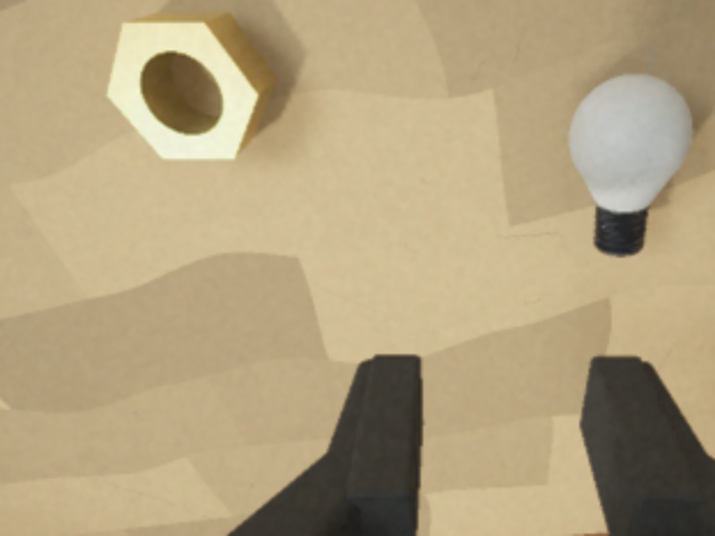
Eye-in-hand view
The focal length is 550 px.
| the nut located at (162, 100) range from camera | 0.154 meters |
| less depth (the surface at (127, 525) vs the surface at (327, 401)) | The surface at (327, 401) |
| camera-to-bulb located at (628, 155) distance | 0.119 meters |
